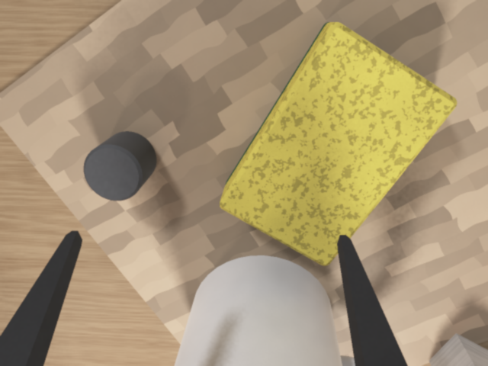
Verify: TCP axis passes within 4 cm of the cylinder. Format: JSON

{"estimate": false}

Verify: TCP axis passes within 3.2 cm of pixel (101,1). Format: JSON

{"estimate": false}

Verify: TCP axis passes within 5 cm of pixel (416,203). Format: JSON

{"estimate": false}

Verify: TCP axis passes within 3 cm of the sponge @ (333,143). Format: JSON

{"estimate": false}

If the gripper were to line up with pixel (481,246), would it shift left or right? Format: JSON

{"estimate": "right"}

